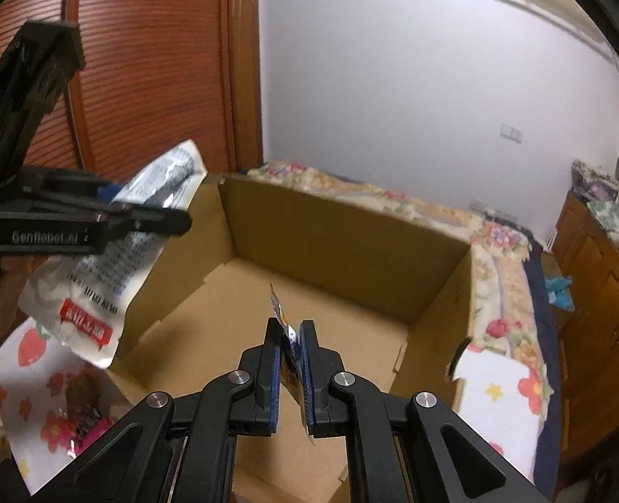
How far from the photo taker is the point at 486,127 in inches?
52.90

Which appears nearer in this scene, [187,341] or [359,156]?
[187,341]

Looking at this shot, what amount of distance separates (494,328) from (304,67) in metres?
2.014

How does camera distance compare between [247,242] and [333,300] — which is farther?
[247,242]

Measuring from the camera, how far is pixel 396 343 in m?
0.268

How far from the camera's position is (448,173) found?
1669 mm

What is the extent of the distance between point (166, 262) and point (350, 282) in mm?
214

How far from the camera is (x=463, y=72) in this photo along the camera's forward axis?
1.208 meters

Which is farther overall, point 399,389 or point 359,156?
point 359,156

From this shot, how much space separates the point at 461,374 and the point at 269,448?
0.209 meters

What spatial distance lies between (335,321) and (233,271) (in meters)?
0.157

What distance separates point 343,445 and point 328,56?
6.877 ft

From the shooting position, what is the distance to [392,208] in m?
1.115

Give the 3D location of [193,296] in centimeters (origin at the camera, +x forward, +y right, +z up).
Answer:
(31.6, -14.9, -5.7)

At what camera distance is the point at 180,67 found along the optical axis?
0.747 meters

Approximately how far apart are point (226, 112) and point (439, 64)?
4.542 ft

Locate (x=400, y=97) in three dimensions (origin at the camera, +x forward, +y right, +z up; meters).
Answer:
(1.528, 0.642, 1.050)

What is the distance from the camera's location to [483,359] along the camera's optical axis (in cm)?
24.1

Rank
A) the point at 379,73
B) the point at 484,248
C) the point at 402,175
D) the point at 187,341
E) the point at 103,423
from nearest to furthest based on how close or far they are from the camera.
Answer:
the point at 103,423 → the point at 187,341 → the point at 484,248 → the point at 379,73 → the point at 402,175

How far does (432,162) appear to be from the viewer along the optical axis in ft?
5.529

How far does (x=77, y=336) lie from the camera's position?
4.15 inches

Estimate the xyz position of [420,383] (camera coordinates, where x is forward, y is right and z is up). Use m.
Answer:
(0.167, 0.084, -0.097)

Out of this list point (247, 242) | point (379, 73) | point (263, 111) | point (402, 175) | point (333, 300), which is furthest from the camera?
point (263, 111)
